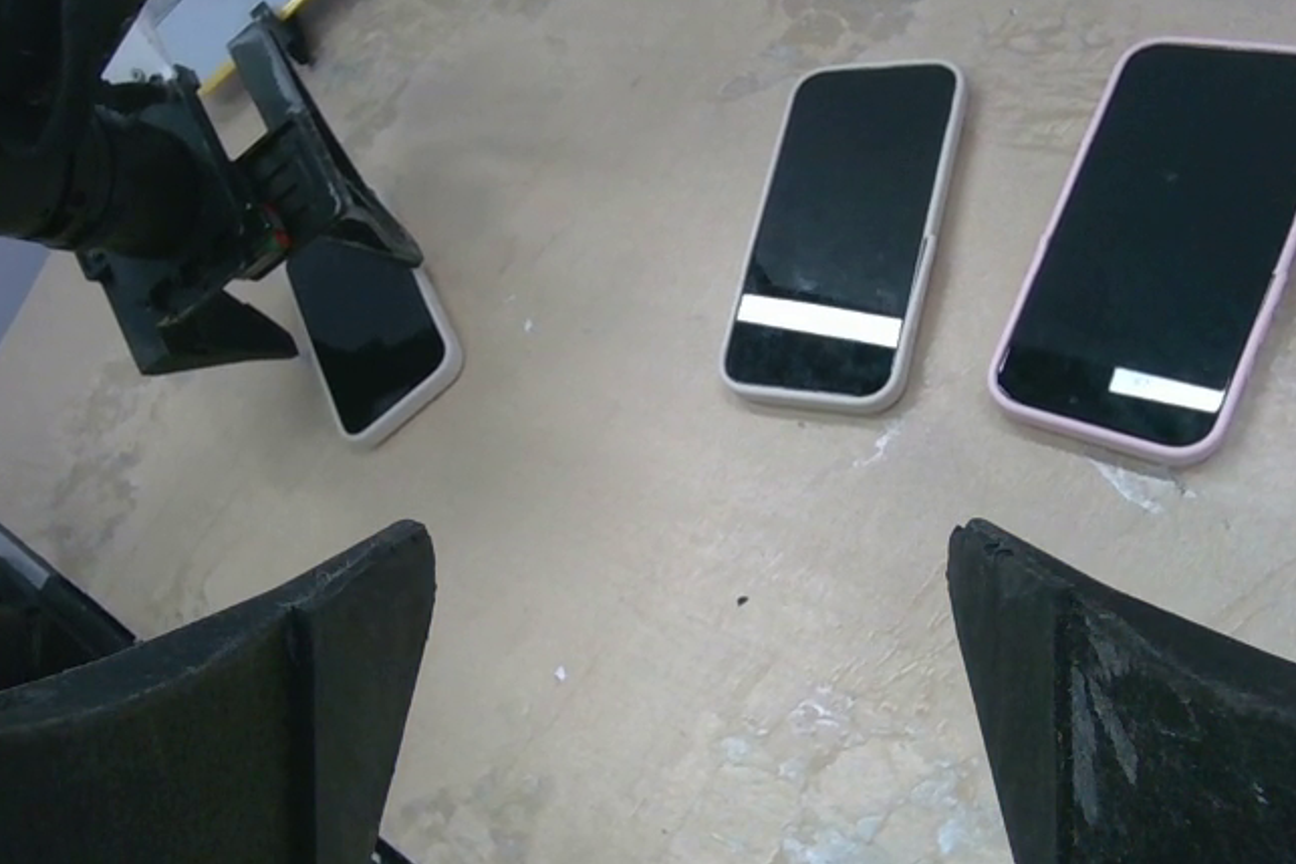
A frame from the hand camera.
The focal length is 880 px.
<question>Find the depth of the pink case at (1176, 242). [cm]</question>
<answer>~28.8 cm</answer>
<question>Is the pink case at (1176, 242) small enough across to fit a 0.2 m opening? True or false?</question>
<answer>true</answer>
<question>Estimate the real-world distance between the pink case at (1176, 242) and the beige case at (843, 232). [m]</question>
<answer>~0.118 m</answer>
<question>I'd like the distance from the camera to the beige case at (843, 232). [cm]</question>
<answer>~34.6 cm</answer>
